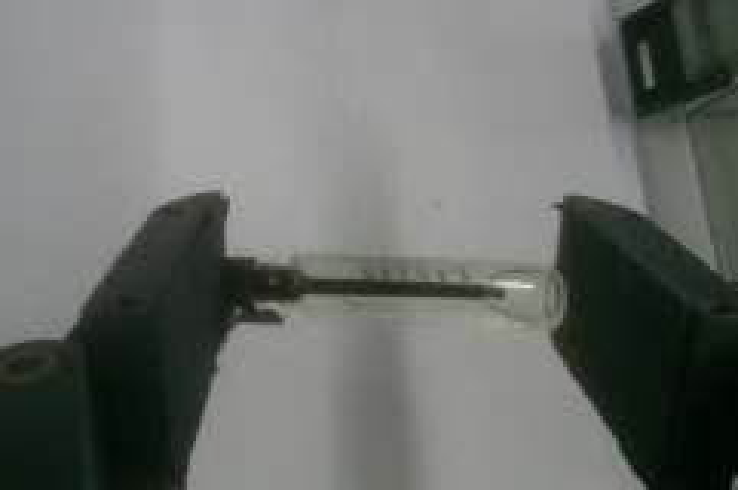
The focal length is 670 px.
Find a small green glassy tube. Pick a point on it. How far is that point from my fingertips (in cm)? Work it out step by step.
Where the fingertips would meet: pixel (382, 234), depth: about 11.2 cm
Small green glassy tube: pixel (332, 286), depth: about 8.5 cm
Forward = object depth - fingertip depth = 8.5 - 11.2 = -2.7 cm
Right of the fingertips: about -0.8 cm
Down from the fingertips: about 0.5 cm
Total distance = sqrt(forward^2 + right^2 + down^2) = sqrt((-2.7)^2 + (-0.8)^2 + 0.5^2) = 2.9 cm
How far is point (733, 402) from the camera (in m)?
0.07
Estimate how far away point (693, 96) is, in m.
0.15
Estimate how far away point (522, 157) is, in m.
0.17
